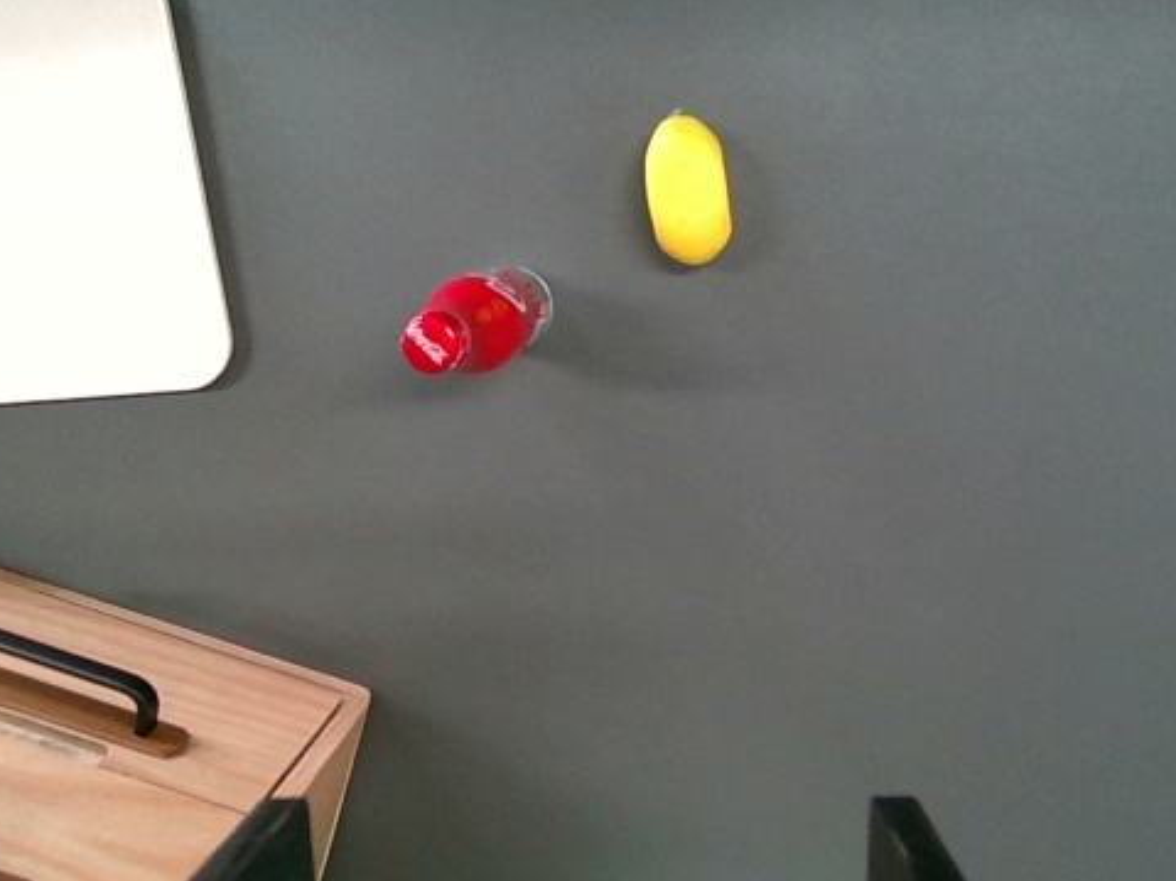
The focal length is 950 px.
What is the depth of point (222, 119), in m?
0.577
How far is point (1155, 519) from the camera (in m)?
0.614
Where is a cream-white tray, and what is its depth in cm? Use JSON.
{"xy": [30, 261], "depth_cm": 60.3}
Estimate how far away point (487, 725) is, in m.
0.676
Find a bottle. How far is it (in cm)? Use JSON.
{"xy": [477, 317], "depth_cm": 47.2}
